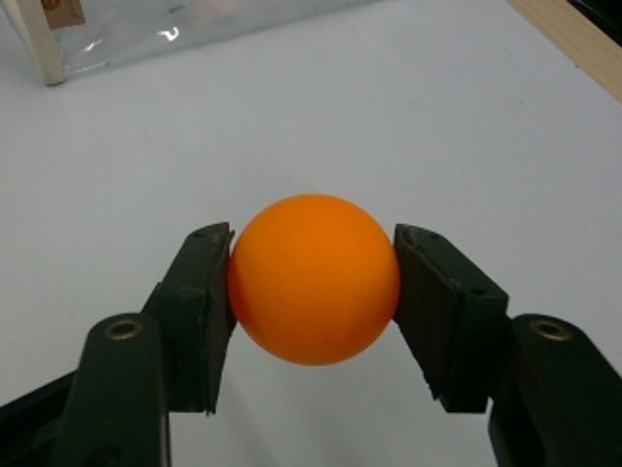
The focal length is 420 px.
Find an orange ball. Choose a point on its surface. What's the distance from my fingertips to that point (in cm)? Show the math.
Where the fingertips would meet: pixel (310, 257), depth ≈ 11.2 cm
Orange ball: pixel (313, 277), depth ≈ 7.5 cm
Ahead = object depth - fingertip depth = 7.5 - 11.2 = -3.7 cm
Right of the fingertips ≈ -0.2 cm
Down from the fingertips ≈ 0.1 cm
Total distance = √(ahead² + right² + down²) = √((-3.7)² + (-0.2)² + 0.1²) = 3.7 cm
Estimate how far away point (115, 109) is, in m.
0.228
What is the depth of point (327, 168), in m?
0.230
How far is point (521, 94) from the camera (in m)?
0.280
